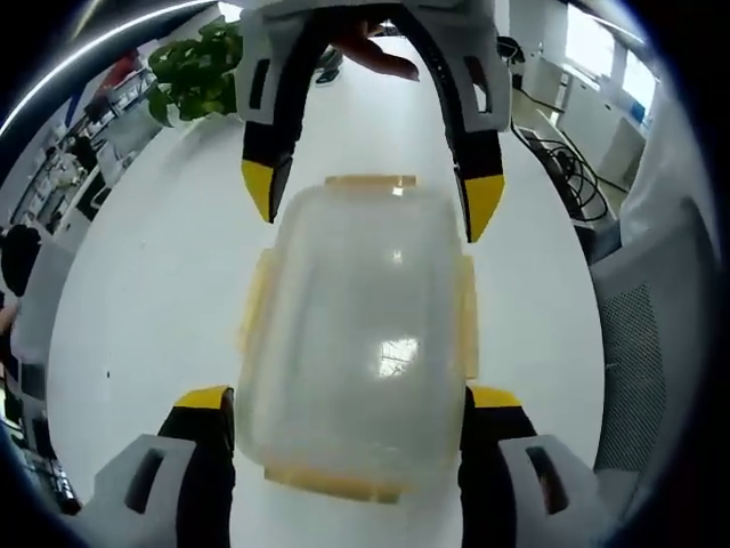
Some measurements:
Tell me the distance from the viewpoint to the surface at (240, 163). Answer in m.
0.323 m.
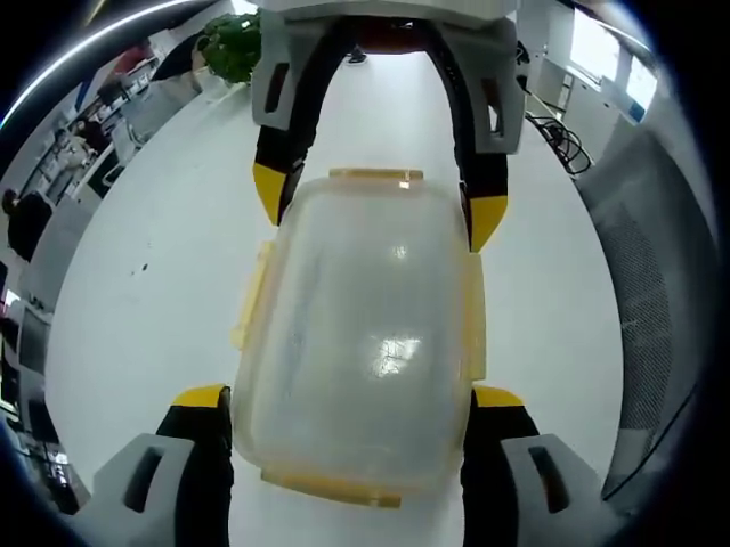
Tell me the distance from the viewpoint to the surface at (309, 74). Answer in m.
0.080 m.
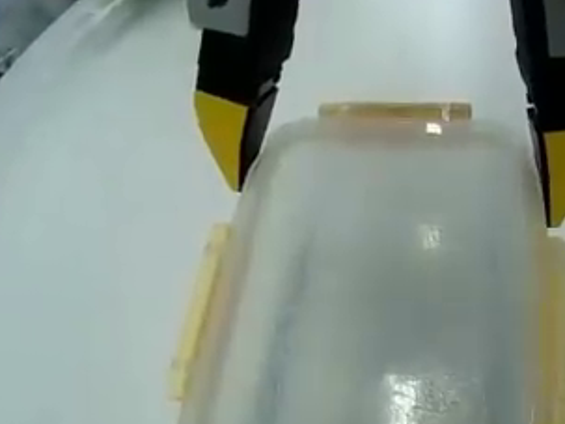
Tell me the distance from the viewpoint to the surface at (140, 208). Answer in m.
0.281 m.
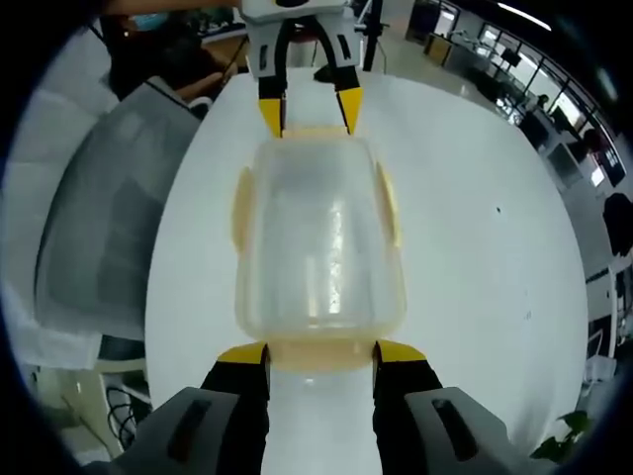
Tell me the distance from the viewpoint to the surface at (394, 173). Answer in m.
0.297 m.
